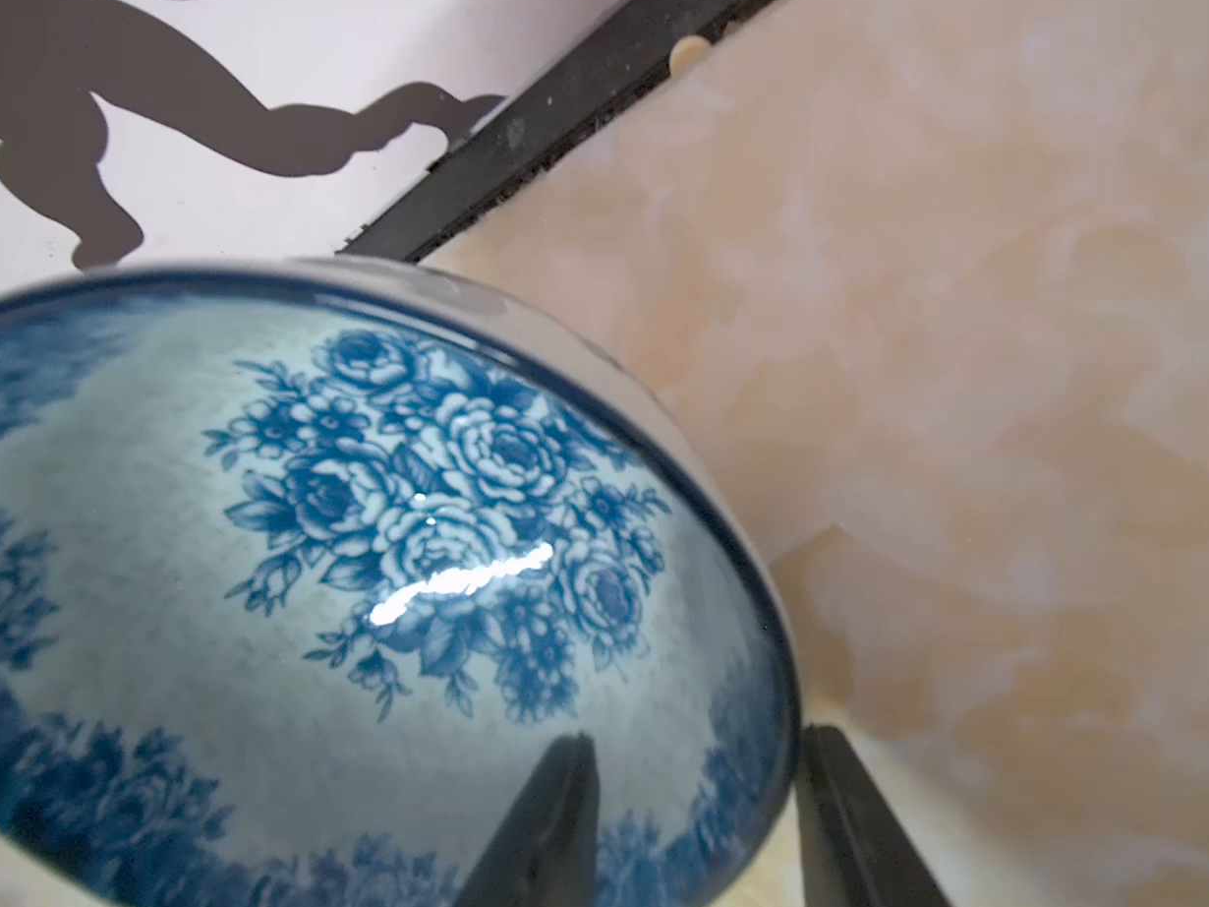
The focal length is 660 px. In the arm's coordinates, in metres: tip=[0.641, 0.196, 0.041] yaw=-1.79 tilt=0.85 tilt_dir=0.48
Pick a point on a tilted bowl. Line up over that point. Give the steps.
Tilted bowl: at (309, 542)
Where the gripper would land: (767, 745)
Gap right in the picture ≈ -0.063 m
Gap up in the picture ≈ 0.031 m
Picture right, in the arm's axes = (cos(yaw), sin(yaw)) = (cos(-1.79), sin(-1.79)) = (-0.217, -0.976)
Picture up, in the arm's axes = (-sin(yaw), cos(yaw)) = (0.976, -0.217)
Move = gap right * picture right + gap up * picture up = -0.063 * (-0.217, -0.976) + 0.031 * (0.976, -0.217) = (0.044, 0.055) m
New position = tip + move = (0.641, 0.196) + (0.044, 0.055) = (0.685, 0.251) m
Length of the move = sqrt(0.044^2 + 0.055^2) = 0.070 m
Lined up before moving (within 0.02 m)? 0.070 >= 0.02, so no
